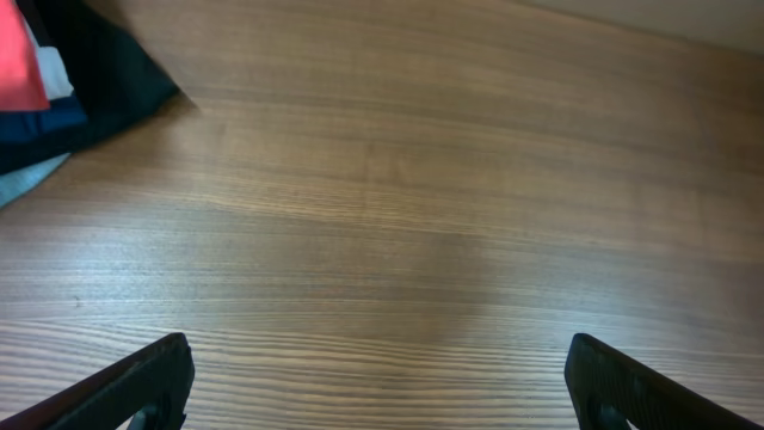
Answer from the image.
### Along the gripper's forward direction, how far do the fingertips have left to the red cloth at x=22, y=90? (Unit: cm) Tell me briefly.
Something like 22.6 cm.

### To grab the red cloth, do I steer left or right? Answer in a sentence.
I'd say left.

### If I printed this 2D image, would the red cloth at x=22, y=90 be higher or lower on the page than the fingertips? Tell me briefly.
In the 2D image, the red cloth at x=22, y=90 appears higher than the fingertips.

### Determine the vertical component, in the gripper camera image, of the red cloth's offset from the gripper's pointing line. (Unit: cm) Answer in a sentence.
Jog 3.1 cm up.

